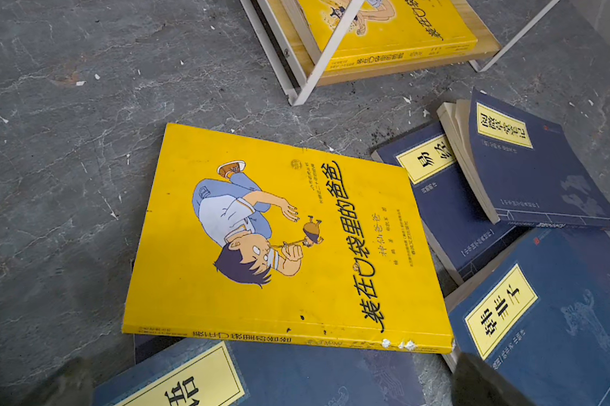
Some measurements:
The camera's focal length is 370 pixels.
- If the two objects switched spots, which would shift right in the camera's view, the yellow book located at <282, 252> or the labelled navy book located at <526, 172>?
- the yellow book
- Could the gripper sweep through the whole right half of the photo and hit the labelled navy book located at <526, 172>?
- yes
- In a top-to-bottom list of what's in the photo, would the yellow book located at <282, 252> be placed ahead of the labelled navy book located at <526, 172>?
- no
